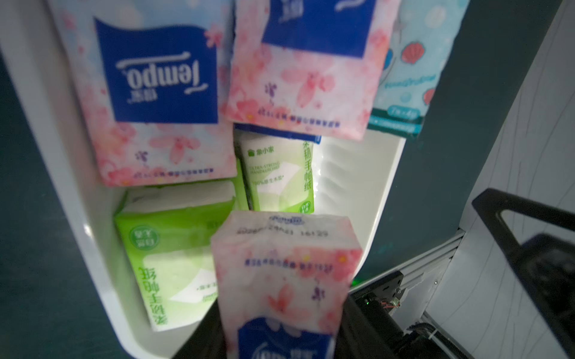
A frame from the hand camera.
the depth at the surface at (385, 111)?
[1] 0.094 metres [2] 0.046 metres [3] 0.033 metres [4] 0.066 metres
[1] 0.094 metres
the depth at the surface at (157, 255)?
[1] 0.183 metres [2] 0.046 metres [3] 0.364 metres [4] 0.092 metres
[4] 0.092 metres
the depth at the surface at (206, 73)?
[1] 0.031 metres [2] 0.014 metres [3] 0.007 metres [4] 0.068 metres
[4] 0.068 metres
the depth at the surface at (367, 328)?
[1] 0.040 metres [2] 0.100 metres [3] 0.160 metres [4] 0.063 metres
[4] 0.063 metres
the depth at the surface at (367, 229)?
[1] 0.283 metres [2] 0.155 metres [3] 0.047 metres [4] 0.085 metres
[2] 0.155 metres
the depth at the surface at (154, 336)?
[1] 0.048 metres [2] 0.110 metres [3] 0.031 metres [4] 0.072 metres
[2] 0.110 metres
